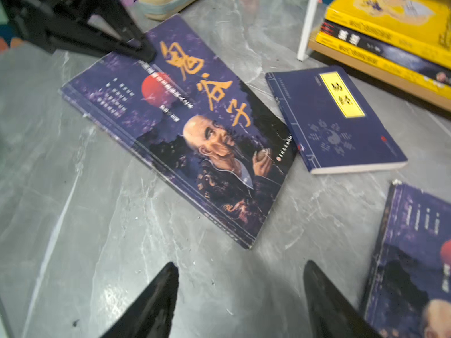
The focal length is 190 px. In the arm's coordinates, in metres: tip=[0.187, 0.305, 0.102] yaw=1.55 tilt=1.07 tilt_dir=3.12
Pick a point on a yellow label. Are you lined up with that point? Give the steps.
Yellow label: pixel (350, 108)
Spot straight below the gripper: (235, 284)
Offset right in the image ≈ 0.161 m
Offset up in the image ≈ 0.199 m
Image right, in the arm's axes = (cos(yaw), sin(yaw)) = (cos(1.55), sin(1.55)) = (0.021, 1.000)
Image up, in the arm's axes = (-sin(yaw), cos(yaw)) = (-1.000, 0.021)
Move = offset right × image right + offset up × image up = 0.161 × (0.021, 1.000) + 0.199 × (-1.000, 0.021) = (-0.196, 0.165) m
Goal = tip + move = (0.187, 0.305) + (-0.196, 0.165) = (-0.009, 0.470) m
Distance to move = √((-0.196)² + 0.165²) = 0.256 m
Lined up (within 0.02 m)? 0.256 ≥ 0.02, so no
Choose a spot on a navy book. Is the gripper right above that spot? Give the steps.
Navy book: pixel (344, 141)
Spot straight below the gripper: (235, 284)
Offset right in the image ≈ 0.133 m
Offset up in the image ≈ 0.140 m
Image right, in the arm's axes = (cos(yaw), sin(yaw)) = (cos(1.55), sin(1.55)) = (0.021, 1.000)
Image up, in the arm's axes = (-sin(yaw), cos(yaw)) = (-1.000, 0.021)
Move = offset right × image right + offset up × image up = 0.133 × (0.021, 1.000) + 0.140 × (-1.000, 0.021) = (-0.137, 0.136) m
Goal = tip + move = (0.187, 0.305) + (-0.137, 0.136) = (0.050, 0.441) m
Distance to move = √((-0.137)² + 0.136²) = 0.193 m
Lined up (within 0.02 m)? 0.193 ≥ 0.02, so no
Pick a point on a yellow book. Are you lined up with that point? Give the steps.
Yellow book: pixel (445, 28)
Spot straight below the gripper: (235, 284)
Offset right in the image ≈ 0.275 m
Offset up in the image ≈ 0.264 m
Image right, in the arm's axes = (cos(yaw), sin(yaw)) = (cos(1.55), sin(1.55)) = (0.021, 1.000)
Image up, in the arm's axes = (-sin(yaw), cos(yaw)) = (-1.000, 0.021)
Move = offset right × image right + offset up × image up = 0.275 × (0.021, 1.000) + 0.264 × (-1.000, 0.021) = (-0.258, 0.281) m
Goal = tip + move = (0.187, 0.305) + (-0.258, 0.281) = (-0.071, 0.586) m
Distance to move = √((-0.258)² + 0.281²) = 0.381 m
Lined up (within 0.02 m)? 0.381 ≥ 0.02, so no
